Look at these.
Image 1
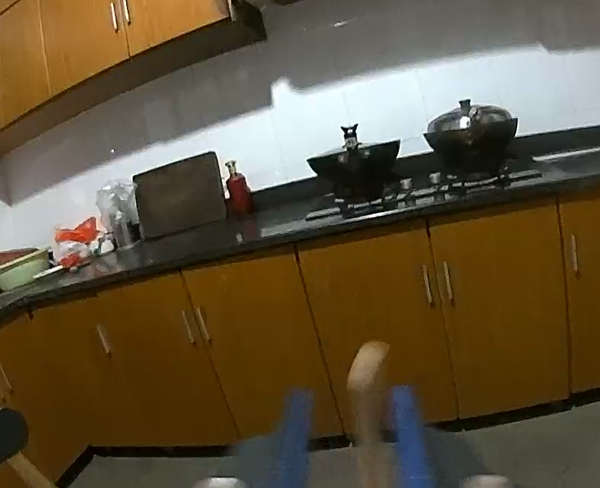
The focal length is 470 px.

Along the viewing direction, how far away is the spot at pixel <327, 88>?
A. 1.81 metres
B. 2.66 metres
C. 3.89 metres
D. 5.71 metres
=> A. 1.81 metres
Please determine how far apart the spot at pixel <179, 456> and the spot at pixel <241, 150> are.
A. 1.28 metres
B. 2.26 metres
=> A. 1.28 metres
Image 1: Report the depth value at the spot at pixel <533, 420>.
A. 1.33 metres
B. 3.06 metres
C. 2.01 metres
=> A. 1.33 metres
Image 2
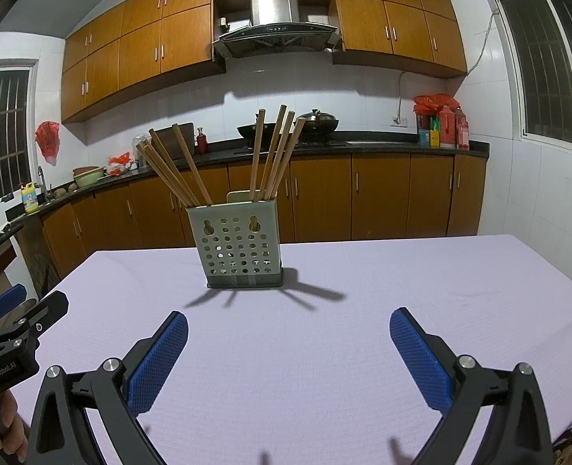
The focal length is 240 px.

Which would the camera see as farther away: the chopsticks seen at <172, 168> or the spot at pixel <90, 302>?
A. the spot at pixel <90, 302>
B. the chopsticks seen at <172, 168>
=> A. the spot at pixel <90, 302>
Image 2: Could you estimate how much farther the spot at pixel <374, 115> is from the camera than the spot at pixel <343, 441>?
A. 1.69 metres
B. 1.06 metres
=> A. 1.69 metres
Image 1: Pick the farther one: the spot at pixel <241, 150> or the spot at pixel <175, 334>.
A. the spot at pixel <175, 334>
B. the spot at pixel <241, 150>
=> B. the spot at pixel <241, 150>
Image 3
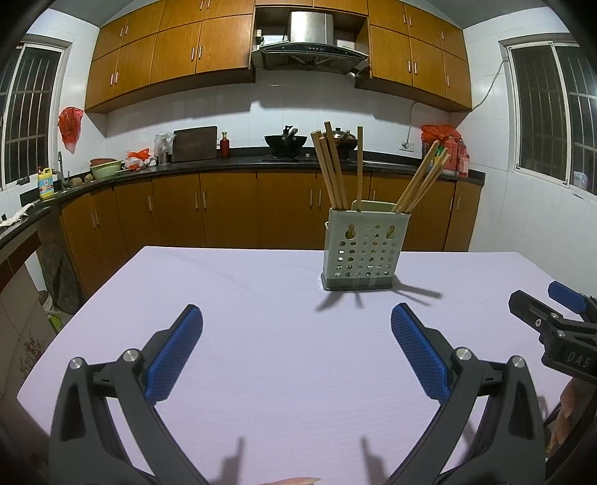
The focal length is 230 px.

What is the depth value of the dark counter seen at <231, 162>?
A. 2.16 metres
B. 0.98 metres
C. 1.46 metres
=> C. 1.46 metres
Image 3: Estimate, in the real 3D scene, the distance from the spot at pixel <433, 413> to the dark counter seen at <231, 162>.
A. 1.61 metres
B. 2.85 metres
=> A. 1.61 metres
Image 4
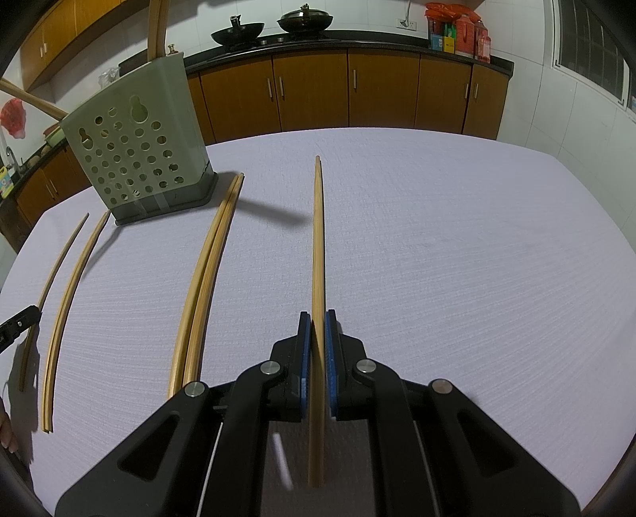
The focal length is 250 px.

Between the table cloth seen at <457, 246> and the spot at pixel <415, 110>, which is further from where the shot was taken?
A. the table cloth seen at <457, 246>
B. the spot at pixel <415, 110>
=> B. the spot at pixel <415, 110>
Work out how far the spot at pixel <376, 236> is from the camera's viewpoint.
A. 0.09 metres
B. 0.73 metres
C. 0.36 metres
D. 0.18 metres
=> D. 0.18 metres
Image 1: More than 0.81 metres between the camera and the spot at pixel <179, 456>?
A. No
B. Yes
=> B. Yes
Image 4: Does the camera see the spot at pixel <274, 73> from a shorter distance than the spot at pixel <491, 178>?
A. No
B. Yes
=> A. No
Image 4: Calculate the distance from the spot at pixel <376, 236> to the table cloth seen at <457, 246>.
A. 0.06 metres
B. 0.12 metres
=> A. 0.06 metres
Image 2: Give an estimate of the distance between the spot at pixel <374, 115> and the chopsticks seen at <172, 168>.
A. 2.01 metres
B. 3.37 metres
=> A. 2.01 metres
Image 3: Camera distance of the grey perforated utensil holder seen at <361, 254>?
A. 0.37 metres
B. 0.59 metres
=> A. 0.37 metres
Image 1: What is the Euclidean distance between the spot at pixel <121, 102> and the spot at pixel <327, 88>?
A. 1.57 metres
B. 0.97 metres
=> B. 0.97 metres
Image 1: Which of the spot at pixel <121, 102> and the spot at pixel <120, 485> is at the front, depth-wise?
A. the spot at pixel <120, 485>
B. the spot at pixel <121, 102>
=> A. the spot at pixel <120, 485>
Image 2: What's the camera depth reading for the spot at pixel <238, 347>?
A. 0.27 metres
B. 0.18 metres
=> A. 0.27 metres
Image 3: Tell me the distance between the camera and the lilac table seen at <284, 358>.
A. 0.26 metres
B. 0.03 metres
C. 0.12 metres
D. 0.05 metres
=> A. 0.26 metres
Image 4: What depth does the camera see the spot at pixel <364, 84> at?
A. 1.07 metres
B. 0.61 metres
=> A. 1.07 metres
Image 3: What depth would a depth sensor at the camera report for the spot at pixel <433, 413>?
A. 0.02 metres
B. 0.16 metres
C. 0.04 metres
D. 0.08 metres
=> B. 0.16 metres
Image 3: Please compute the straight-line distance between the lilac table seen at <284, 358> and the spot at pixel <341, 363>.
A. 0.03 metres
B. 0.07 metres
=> B. 0.07 metres
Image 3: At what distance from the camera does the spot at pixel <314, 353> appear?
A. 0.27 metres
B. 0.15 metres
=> A. 0.27 metres
